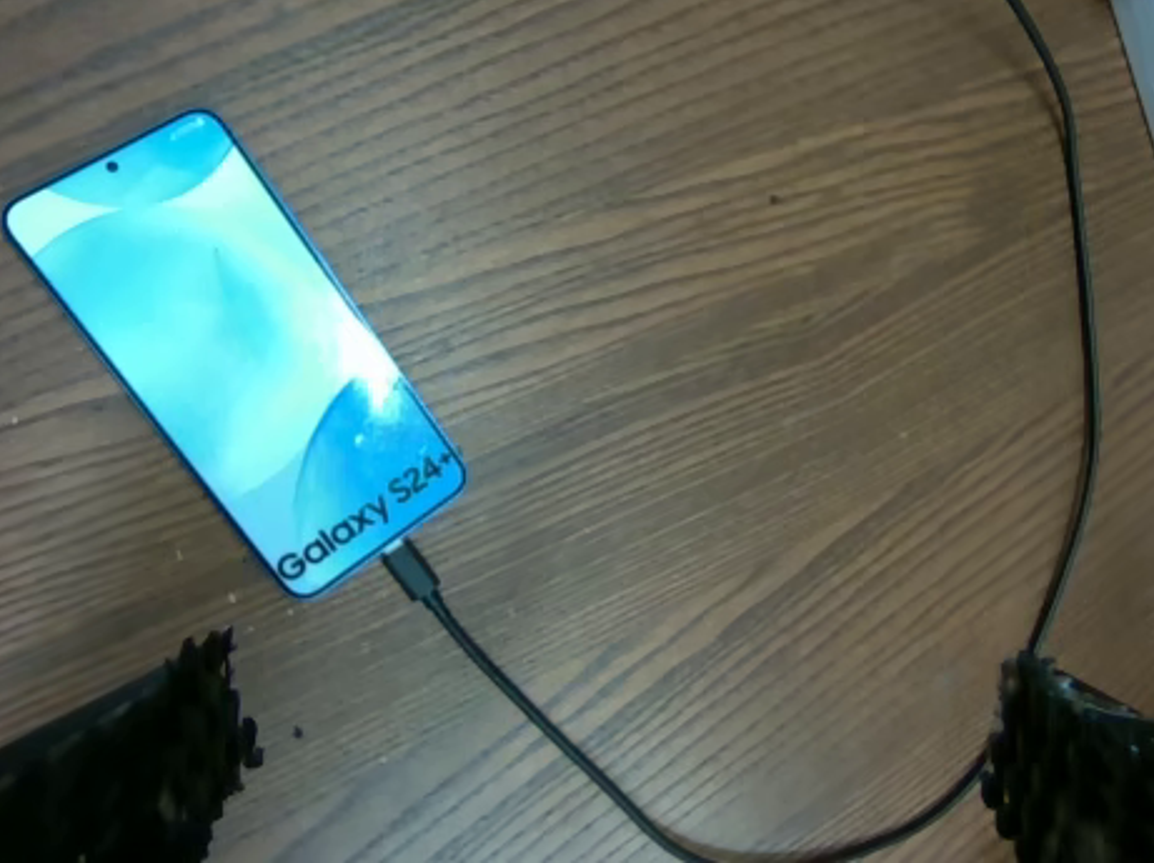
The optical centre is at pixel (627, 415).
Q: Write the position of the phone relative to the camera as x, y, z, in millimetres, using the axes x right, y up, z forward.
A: -152, 58, 264
